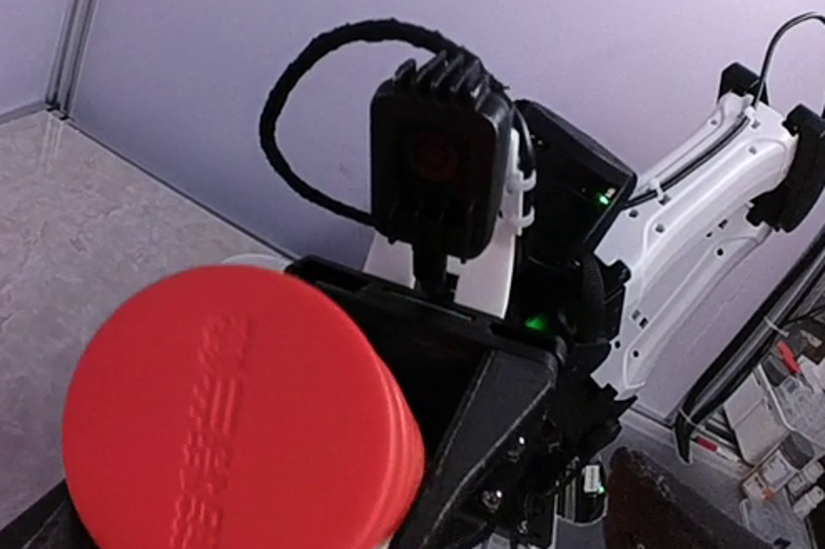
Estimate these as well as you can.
Query: Before grasping the red cap located at (244,449), does the gripper need to go left? Yes or no?
Result: Yes.
Query: Find how much the red cap located at (244,449) is above or below the end effector axis, per the wrist camera. Reply in plain English.
Result: Should be 3.0 centimeters up.
